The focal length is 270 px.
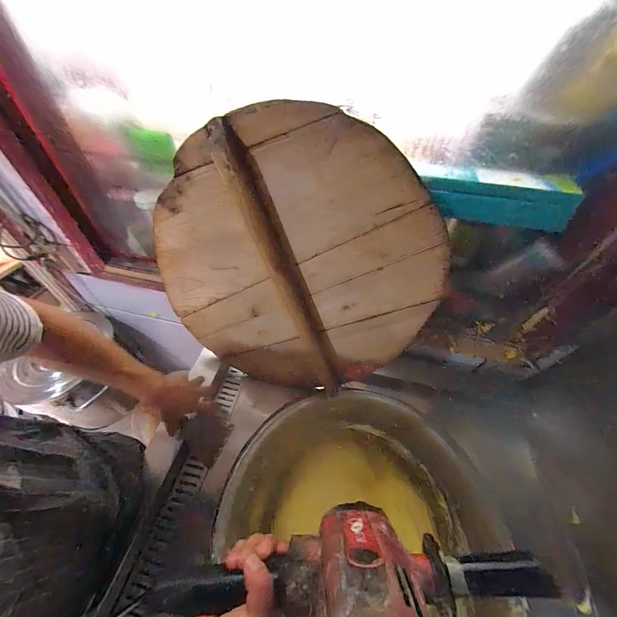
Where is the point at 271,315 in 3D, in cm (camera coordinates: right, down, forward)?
(-8.0, 1.5, 57.7)

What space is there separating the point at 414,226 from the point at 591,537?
2.330 ft

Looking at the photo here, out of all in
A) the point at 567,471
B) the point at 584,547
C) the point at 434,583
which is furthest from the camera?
the point at 567,471

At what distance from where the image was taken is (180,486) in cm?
53.8

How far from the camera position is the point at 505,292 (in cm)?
55.4

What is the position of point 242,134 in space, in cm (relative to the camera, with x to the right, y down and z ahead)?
(-9.7, -25.7, 39.6)

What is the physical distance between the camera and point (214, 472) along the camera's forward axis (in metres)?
0.564

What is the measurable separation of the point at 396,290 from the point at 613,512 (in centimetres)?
61.6

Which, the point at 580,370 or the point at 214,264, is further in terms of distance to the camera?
the point at 580,370

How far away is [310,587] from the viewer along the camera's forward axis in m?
0.255

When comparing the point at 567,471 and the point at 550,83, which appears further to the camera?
the point at 567,471

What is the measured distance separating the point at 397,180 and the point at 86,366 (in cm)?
56.2

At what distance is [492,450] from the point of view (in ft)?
2.273

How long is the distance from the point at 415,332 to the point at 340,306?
0.158 metres

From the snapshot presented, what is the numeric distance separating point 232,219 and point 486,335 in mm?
595

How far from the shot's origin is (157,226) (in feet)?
1.648

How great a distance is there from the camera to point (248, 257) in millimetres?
500

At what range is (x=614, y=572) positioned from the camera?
0.488m

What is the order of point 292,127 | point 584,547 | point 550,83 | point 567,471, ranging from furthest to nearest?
point 567,471
point 584,547
point 550,83
point 292,127

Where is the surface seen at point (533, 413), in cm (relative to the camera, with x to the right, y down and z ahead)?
(54.6, 25.6, 65.3)

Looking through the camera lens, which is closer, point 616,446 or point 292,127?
point 292,127

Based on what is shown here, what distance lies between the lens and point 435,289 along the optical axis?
483 millimetres

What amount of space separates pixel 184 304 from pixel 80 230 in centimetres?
33.8
